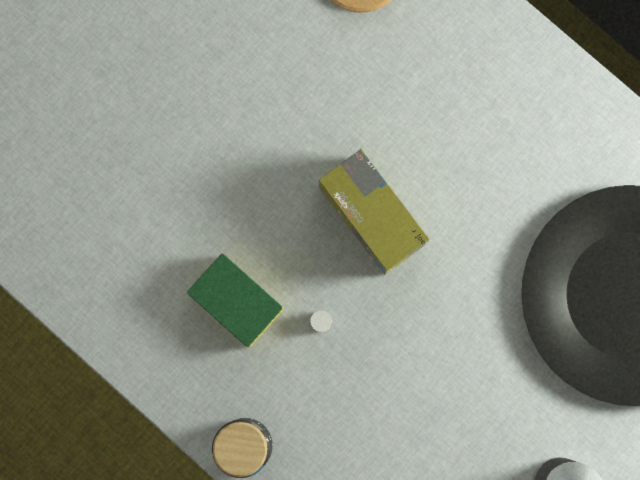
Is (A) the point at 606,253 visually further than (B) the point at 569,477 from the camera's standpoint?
Yes

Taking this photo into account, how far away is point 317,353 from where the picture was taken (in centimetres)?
171.7

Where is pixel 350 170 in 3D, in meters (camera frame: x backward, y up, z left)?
(-1.667, 0.081, -0.035)

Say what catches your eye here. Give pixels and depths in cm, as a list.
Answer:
- sponge (235, 300): 168.9 cm
- jar (242, 447): 160.3 cm

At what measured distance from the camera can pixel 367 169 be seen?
1.67 meters

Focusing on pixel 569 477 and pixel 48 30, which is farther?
pixel 48 30

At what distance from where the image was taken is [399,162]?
1.74 meters

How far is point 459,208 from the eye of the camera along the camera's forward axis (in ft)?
5.68

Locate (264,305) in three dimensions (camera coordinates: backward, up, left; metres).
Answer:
(-1.688, -0.077, 0.065)

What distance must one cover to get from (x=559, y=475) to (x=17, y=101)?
782 millimetres

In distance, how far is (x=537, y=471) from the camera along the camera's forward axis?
5.513ft

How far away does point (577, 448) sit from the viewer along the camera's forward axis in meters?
1.70

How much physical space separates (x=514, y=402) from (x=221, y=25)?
0.58 m

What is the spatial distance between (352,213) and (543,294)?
252 mm

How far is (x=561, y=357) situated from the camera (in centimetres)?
170.0

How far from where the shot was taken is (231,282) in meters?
1.69

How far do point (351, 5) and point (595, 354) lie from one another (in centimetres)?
51.2
